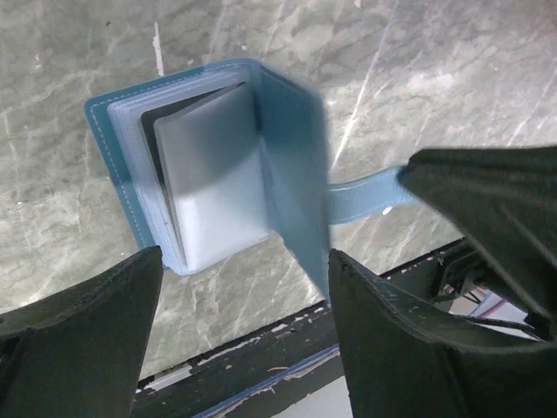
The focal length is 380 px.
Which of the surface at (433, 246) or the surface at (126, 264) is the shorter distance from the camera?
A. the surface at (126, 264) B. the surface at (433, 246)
A
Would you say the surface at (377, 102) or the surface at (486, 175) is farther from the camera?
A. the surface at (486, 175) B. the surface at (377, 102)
B
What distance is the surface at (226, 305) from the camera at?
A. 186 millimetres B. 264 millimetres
B
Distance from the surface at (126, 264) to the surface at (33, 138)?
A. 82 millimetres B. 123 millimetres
A
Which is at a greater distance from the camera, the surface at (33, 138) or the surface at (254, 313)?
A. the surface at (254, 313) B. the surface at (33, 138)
A
